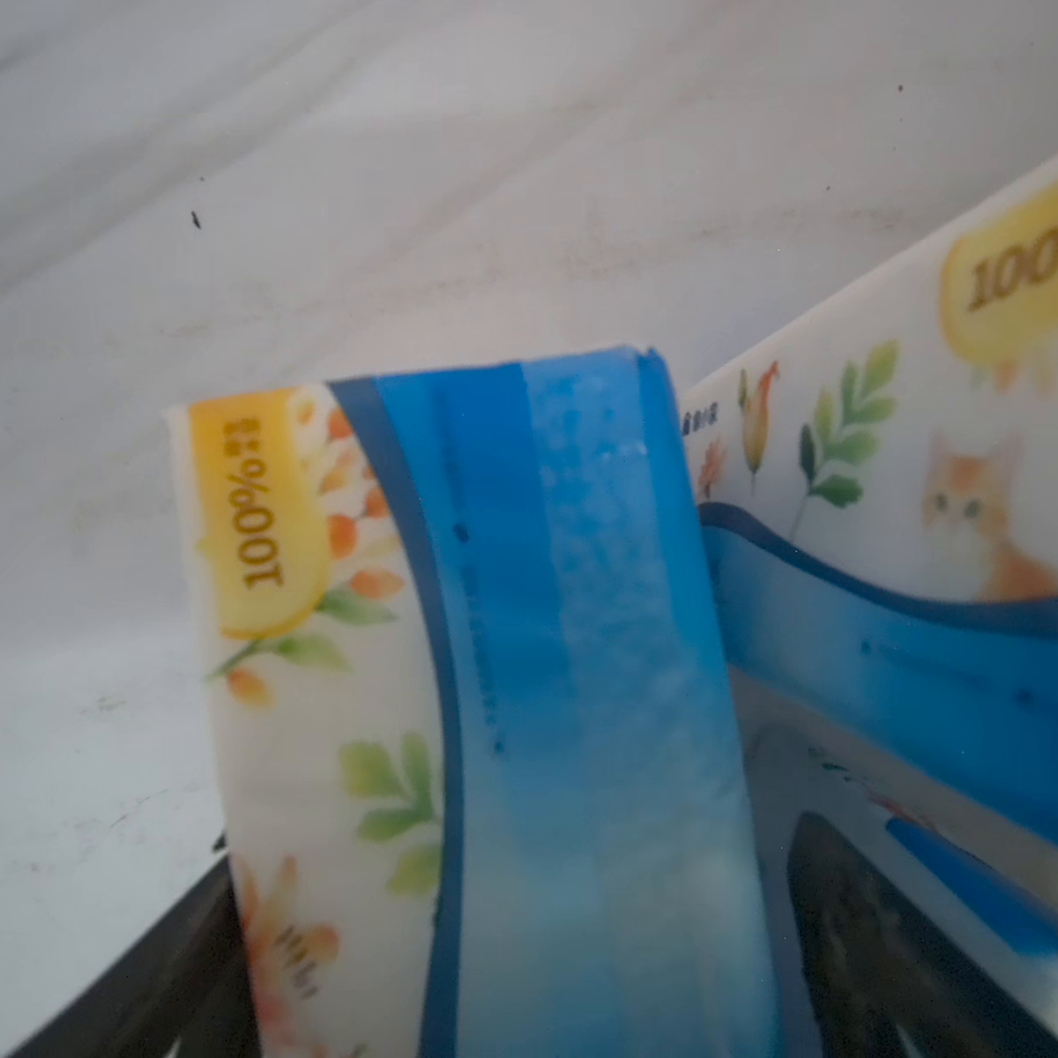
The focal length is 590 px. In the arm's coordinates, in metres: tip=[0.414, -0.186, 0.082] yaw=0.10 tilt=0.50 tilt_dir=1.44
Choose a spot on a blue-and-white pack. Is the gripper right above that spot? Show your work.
Blue-and-white pack: at (533, 685)
Going straight down, the gripper lands at: (546, 851)
Gap right in the image ≈ -0.004 m
Gap up in the image ≈ 0.031 m
Image right, in the arm's axes = (cos(yaw), sin(yaw)) = (cos(0.10), sin(0.10)) = (0.995, 0.100)
Image up, in the arm's axes = (-sin(yaw), cos(yaw)) = (-0.100, 0.995)
Move = gap right · image right + gap up · image up = -0.004 · (0.995, 0.100) + 0.031 · (-0.100, 0.995) = (-0.007, 0.030) m
Goal = tip + move = (0.414, -0.186) + (-0.007, 0.030) = (0.407, -0.156) m
Length of the move = √((-0.007)² + 0.030²) = 0.031 m
Lined up (within 0.02 m)? 0.031 ≥ 0.02, so no
